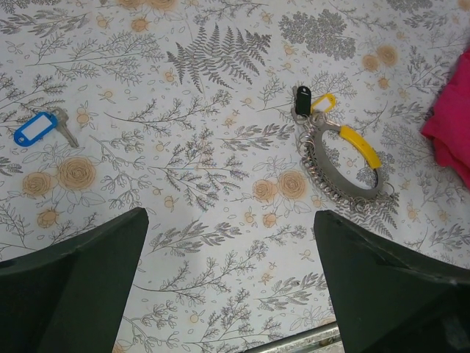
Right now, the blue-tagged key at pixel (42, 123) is 28.4 cm from the gripper tips.
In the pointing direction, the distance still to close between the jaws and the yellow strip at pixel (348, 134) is 23.2 cm.
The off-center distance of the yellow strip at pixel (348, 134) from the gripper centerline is 16.6 cm to the right.
